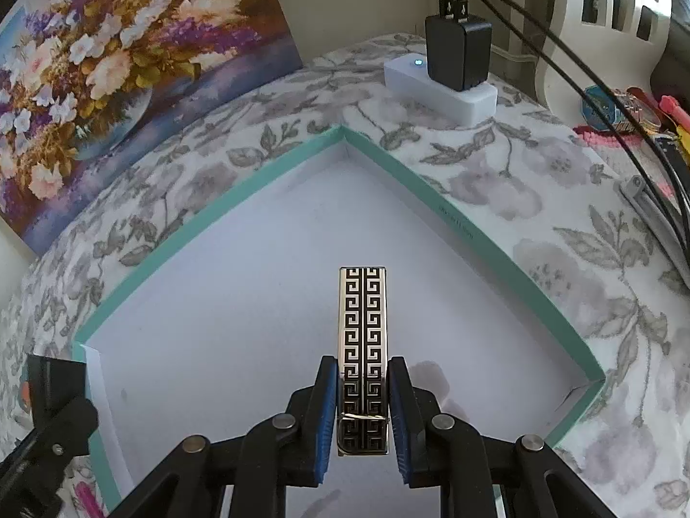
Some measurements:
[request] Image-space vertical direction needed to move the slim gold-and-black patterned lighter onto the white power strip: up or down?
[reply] up
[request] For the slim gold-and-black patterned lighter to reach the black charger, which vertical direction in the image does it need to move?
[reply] up
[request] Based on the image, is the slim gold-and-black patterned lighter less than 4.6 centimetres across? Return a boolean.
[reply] true
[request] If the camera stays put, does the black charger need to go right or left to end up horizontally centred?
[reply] left
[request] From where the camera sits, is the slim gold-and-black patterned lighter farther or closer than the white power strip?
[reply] closer
